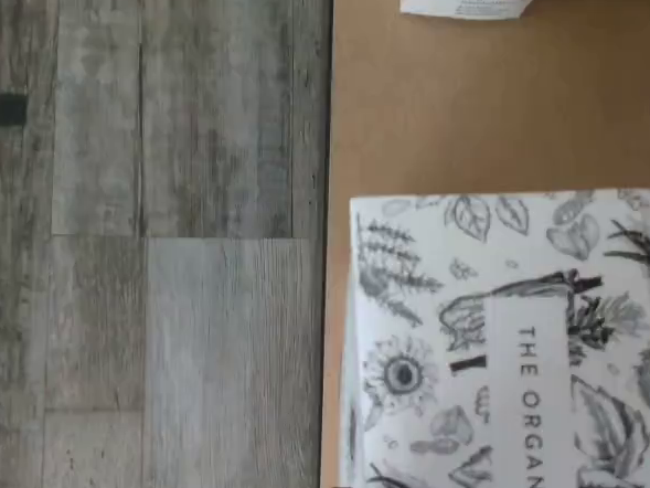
is the camera less than 22 cm away from point (567, 127)
(yes/no)
Answer:
No.
What distance separates point (198, 233) from the camera?
Answer:
~38.3 cm.
Using depth, how far is point (86, 46) from point (198, 233)?
Answer:
~12.5 cm.
What depth does the camera see point (256, 315) at?
Answer:
~38.2 cm.
